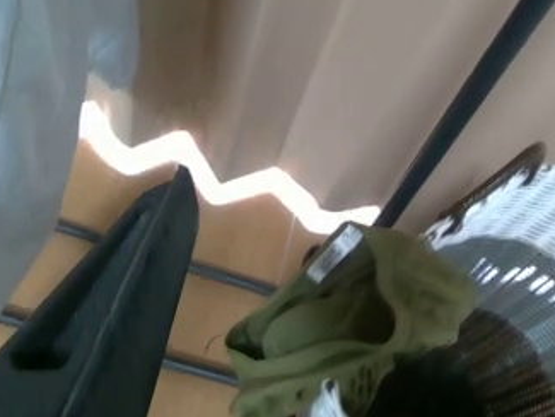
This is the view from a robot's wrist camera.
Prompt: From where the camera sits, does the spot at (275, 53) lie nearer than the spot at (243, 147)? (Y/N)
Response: Y.

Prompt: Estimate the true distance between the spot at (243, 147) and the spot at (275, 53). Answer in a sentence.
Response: It comes to 0.194 m.

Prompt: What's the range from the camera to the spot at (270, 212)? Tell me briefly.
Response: Looks like 0.907 m.

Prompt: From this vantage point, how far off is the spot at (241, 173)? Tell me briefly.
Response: 0.917 m from the camera.

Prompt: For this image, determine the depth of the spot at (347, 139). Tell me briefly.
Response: Approximately 0.811 m.

